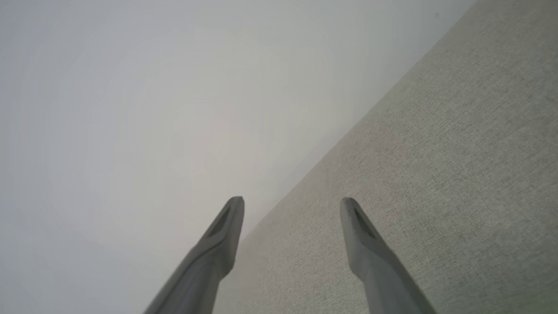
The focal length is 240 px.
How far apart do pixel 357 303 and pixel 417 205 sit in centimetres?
9.4

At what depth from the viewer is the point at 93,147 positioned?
1.825 feet

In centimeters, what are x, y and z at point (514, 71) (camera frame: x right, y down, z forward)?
(18.4, -6.8, 17.8)

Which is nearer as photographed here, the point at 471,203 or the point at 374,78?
the point at 471,203

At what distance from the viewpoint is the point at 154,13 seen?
1.382 ft

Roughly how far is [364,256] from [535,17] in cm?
26.7

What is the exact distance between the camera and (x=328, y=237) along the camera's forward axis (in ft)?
0.879

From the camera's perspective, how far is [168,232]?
2.251ft

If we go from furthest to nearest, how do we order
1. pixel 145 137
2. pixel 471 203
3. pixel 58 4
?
pixel 145 137
pixel 58 4
pixel 471 203

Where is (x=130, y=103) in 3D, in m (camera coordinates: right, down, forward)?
(-0.304, -0.109, 0.510)

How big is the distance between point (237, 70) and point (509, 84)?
1.352 feet

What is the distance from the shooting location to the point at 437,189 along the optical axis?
184mm

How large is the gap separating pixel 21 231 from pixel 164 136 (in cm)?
54.1

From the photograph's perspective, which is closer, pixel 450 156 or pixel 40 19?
pixel 450 156

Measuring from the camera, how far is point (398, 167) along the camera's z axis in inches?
9.07

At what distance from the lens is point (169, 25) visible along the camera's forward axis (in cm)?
43.5

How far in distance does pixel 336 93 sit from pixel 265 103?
15.0 centimetres

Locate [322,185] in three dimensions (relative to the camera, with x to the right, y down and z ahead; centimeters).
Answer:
(6.2, 4.2, 34.4)

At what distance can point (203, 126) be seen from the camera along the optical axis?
53.8 cm

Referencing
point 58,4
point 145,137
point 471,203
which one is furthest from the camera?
point 145,137

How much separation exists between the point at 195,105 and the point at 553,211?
1.726 ft

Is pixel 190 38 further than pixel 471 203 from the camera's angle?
Yes

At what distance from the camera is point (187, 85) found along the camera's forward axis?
49.5 centimetres
